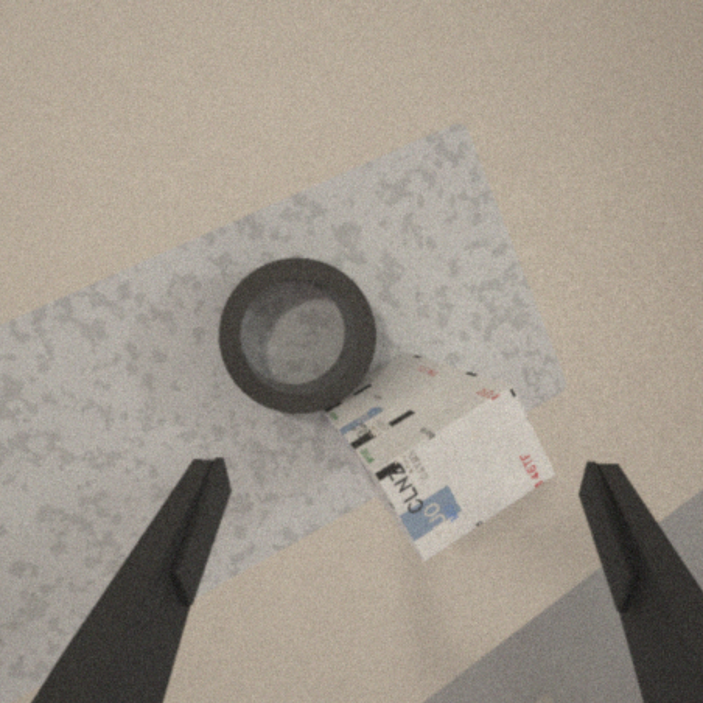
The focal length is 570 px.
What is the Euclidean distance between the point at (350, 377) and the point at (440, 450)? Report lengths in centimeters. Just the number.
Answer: 13.3
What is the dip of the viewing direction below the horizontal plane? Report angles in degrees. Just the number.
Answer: 78
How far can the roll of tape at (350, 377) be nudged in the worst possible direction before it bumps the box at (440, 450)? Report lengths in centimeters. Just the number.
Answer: 0.5
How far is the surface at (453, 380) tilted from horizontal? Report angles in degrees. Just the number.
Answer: 90
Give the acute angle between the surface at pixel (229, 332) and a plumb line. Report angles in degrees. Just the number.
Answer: 90
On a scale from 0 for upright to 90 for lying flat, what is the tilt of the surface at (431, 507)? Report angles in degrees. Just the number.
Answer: 90
